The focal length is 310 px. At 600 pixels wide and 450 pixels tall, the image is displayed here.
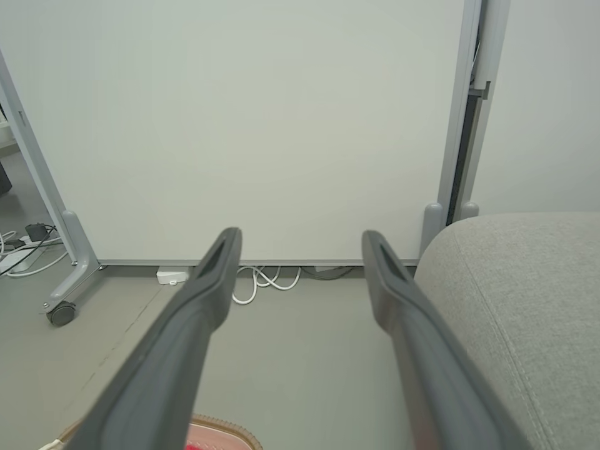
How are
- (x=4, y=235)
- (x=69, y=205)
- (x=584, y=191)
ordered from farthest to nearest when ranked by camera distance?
(x=4, y=235) → (x=69, y=205) → (x=584, y=191)

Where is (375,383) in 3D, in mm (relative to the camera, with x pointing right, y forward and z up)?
(146, 594, -310)

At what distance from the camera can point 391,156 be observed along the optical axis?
0.665 m

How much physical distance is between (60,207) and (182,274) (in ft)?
1.228

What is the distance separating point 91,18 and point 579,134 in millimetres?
1013

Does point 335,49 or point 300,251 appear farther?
point 300,251

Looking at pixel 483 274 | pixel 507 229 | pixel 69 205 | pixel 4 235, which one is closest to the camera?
pixel 483 274

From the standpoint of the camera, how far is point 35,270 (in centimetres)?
102.0

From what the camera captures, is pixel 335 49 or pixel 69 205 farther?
pixel 69 205

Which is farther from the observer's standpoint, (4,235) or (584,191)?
(4,235)

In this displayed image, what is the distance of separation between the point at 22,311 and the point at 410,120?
1134mm

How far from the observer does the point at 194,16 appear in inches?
22.44

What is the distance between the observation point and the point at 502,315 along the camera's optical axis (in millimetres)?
284

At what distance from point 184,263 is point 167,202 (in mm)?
192

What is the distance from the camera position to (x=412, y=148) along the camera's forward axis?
65.2 cm

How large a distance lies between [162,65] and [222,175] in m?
0.256

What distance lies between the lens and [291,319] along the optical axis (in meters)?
0.756

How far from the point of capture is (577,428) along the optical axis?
18.9cm

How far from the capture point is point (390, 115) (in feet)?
2.046

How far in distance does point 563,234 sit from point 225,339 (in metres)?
0.659

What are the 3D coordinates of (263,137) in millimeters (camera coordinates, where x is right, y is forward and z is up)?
(-82, 673, 193)

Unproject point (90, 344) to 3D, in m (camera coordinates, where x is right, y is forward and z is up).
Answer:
(-0.503, 0.725, -0.287)

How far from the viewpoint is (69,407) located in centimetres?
58.8
